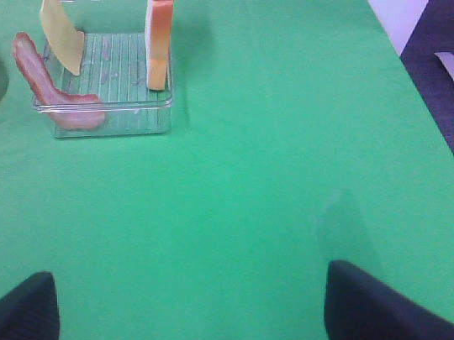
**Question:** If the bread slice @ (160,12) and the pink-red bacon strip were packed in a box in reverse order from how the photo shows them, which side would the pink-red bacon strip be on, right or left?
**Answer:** Right.

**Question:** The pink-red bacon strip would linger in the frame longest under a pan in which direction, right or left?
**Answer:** Left.

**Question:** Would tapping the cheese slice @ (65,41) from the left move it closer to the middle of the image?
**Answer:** Yes.

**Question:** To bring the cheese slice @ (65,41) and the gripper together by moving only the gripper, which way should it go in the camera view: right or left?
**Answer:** Left.

